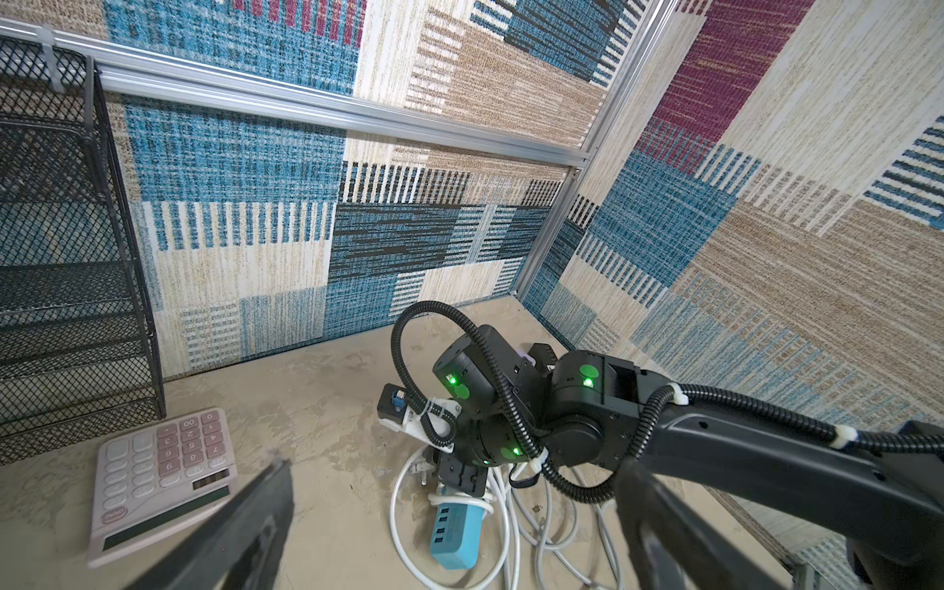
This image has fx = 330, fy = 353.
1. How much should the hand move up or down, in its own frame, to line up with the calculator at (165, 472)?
25.1 cm down
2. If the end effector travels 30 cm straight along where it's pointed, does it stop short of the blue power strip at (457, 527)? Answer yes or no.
no
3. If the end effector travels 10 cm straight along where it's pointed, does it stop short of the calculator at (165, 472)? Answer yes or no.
yes
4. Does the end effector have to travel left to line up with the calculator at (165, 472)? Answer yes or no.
yes
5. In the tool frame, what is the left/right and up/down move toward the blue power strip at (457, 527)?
0.1 cm right, 29.5 cm down
